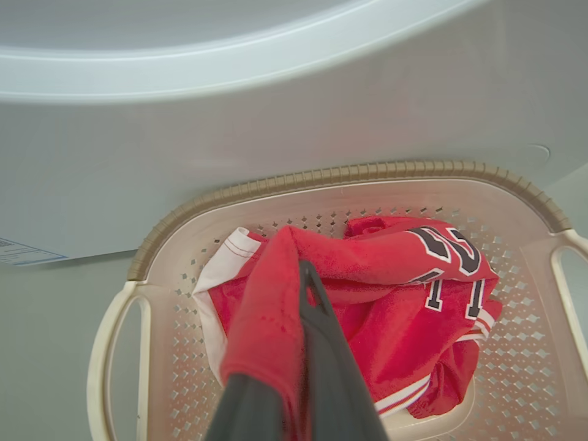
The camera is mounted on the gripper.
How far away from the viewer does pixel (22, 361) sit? Around 24.5 centimeters
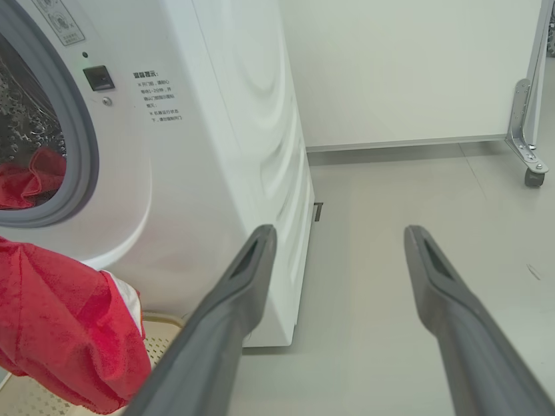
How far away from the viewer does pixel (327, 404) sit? Around 48.1 centimeters
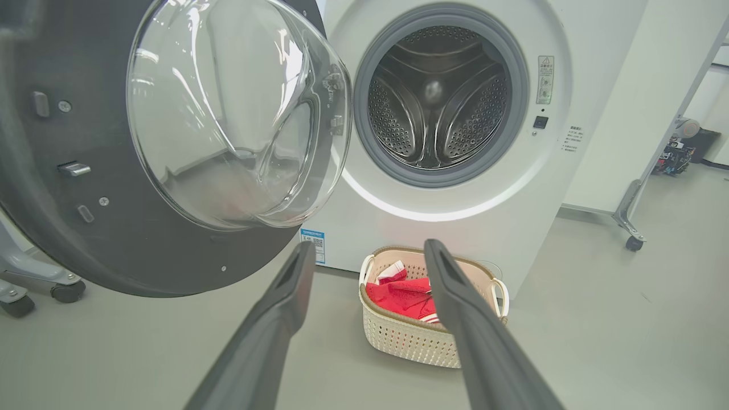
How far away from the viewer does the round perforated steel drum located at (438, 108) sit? Around 86.1 centimeters
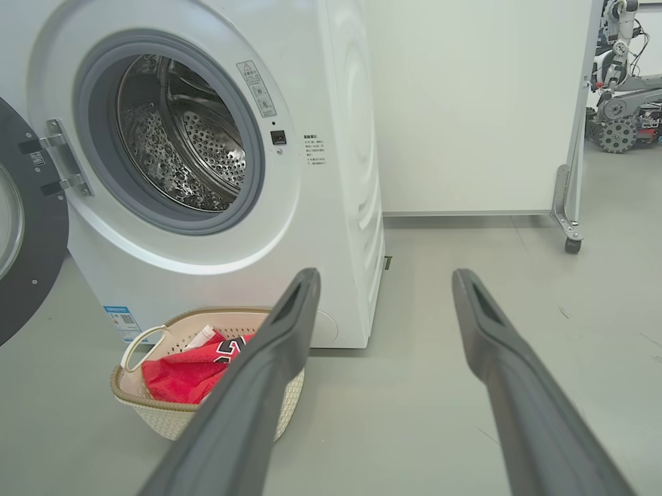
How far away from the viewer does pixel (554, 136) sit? Around 100.2 centimeters
